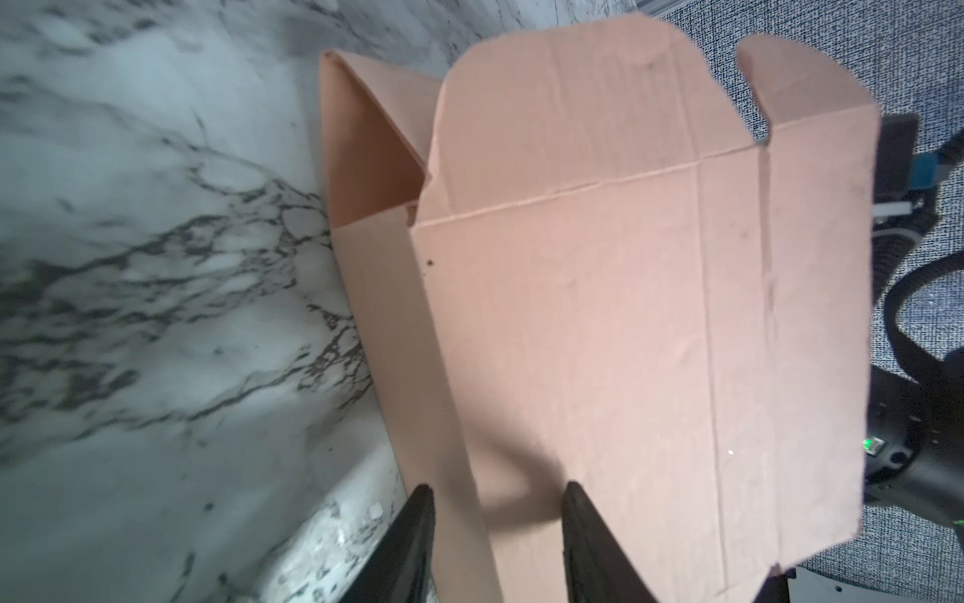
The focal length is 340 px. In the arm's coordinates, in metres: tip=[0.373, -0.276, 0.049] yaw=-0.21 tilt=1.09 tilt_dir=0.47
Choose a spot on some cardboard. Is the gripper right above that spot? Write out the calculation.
Cardboard: pixel (607, 275)
Where the gripper would land: (493, 497)
Offset right in the image ≈ 0.000 m
Offset up in the image ≈ 0.056 m
Image right, in the arm's axes = (cos(yaw), sin(yaw)) = (cos(-0.21), sin(-0.21)) = (0.978, -0.208)
Image up, in the arm's axes = (-sin(yaw), cos(yaw)) = (0.208, 0.978)
Move = offset right × image right + offset up × image up = 0.000 × (0.978, -0.208) + 0.056 × (0.208, 0.978) = (0.012, 0.055) m
New position = tip + move = (0.373, -0.276) + (0.012, 0.055) = (0.385, -0.221) m
Length of the move = √(0.012² + 0.055²) = 0.056 m
Lined up (within 0.02 m)? 0.056 ≥ 0.02, so no
